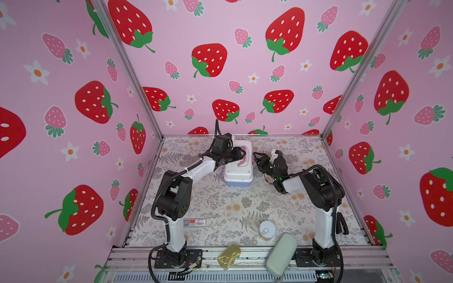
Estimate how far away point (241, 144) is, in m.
1.006
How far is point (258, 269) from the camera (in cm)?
73.3
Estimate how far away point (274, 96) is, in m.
1.043
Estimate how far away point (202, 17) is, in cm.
74.9
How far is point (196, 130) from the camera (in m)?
1.255
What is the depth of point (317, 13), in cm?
73.8
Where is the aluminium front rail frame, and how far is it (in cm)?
(126, 264), 75.1 cm
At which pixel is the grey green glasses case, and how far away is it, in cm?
(280, 257), 73.0 cm
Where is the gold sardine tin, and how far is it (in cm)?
(228, 256), 72.2 cm
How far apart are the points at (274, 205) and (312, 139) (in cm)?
59.9
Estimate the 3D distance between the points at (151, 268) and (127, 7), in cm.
108.4
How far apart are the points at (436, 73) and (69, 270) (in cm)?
139.8
